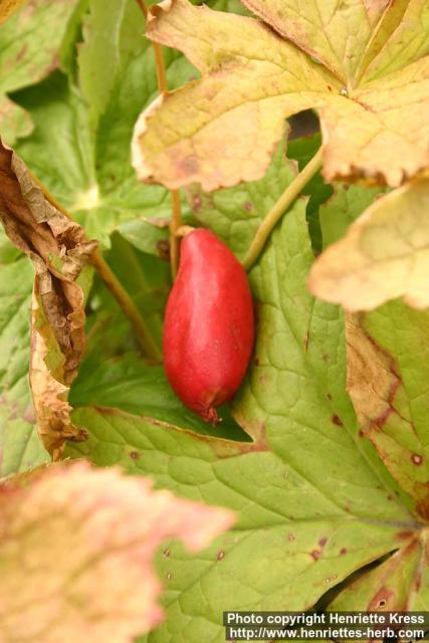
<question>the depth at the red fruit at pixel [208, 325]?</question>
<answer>It's 36 cm away.</answer>
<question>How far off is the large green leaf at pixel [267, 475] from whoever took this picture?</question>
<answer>Approximately 36 cm.</answer>
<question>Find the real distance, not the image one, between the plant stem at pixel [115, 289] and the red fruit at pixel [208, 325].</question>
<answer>Around 4 cm.</answer>
